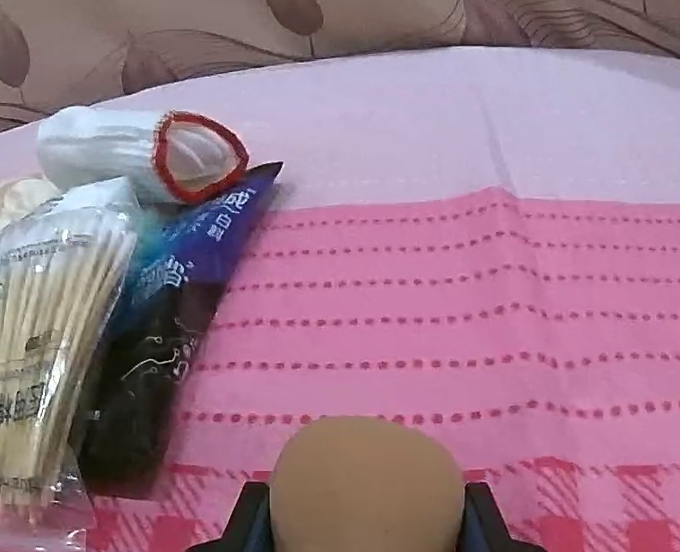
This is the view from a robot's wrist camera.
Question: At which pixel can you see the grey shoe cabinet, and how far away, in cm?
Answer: no grey shoe cabinet visible

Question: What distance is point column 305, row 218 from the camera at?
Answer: 23.9 cm

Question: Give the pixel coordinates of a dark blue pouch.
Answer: column 181, row 287

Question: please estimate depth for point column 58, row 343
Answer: 15.1 cm

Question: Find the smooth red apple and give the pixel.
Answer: no smooth red apple in this image

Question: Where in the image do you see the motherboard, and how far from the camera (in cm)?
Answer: no motherboard in this image

